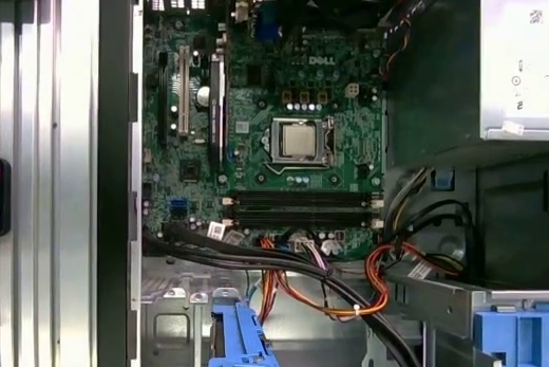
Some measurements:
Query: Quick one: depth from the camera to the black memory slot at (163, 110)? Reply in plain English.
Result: About 41.3 cm from the camera.
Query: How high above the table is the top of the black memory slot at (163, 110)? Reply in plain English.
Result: It reaches 2.4 cm.
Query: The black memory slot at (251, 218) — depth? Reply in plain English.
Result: That's 41.5 cm.
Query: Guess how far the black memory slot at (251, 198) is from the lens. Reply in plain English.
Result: Roughly 41.4 cm from the viewpoint.
